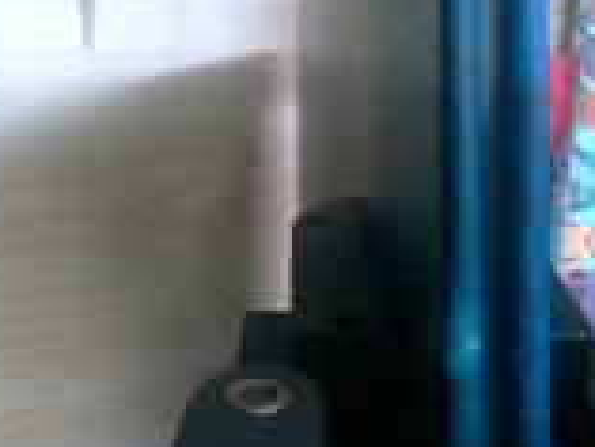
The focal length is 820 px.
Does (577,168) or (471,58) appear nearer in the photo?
(471,58)

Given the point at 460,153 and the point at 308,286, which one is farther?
the point at 308,286

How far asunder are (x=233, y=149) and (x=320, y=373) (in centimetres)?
27.8

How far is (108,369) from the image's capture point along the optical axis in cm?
33.0

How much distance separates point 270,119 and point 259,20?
1.70 inches

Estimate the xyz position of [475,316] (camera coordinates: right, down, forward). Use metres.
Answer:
(0.015, 0.008, 0.068)

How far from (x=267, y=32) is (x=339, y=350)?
0.981 ft

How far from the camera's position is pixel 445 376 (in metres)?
0.068

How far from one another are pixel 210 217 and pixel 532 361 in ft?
0.953

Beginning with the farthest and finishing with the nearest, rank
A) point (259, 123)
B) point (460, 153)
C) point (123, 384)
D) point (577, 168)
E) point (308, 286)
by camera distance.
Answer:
point (577, 168), point (259, 123), point (123, 384), point (308, 286), point (460, 153)

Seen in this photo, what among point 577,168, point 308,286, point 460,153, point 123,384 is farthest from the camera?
point 577,168

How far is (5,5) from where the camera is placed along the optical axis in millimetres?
318

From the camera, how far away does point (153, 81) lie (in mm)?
343

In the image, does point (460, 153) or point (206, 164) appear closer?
point (460, 153)

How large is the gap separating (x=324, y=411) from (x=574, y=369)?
0.082 feet

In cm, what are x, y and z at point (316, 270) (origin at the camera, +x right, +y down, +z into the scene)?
(0.2, 0.6, 9.7)

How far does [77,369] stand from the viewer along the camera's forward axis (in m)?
0.325

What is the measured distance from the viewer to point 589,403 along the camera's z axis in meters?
0.074

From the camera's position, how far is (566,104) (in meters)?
0.424

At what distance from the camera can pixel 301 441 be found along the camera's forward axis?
0.223 feet

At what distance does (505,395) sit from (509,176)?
1.8 cm

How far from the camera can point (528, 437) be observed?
66mm

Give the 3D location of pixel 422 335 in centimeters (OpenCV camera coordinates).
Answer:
(1.2, 1.0, 7.5)
